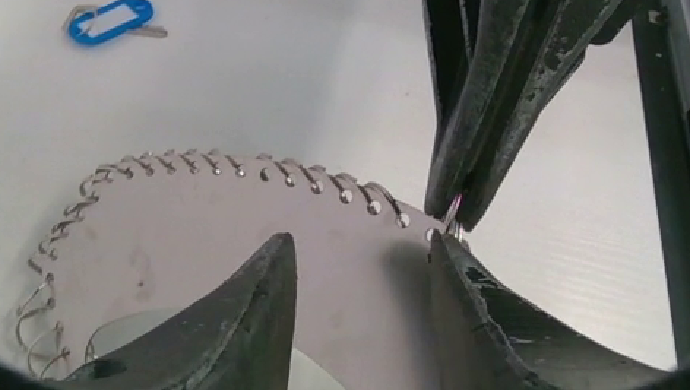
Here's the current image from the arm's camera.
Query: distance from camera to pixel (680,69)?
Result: Roughly 40.1 centimeters.
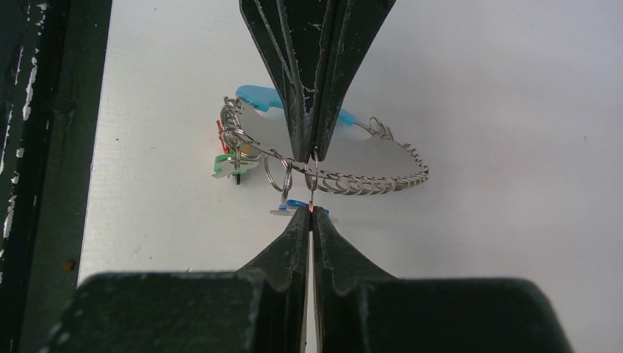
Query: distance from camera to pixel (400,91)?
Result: Roughly 31.9 centimeters.
